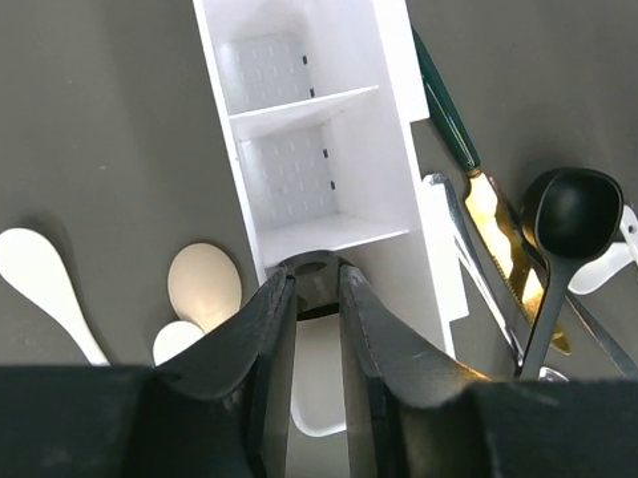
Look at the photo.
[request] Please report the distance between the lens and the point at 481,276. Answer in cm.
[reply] 27.2
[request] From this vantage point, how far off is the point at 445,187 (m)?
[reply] 0.258
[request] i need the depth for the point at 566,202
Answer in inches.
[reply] 10.2
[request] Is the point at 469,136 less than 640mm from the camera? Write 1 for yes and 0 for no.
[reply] 1
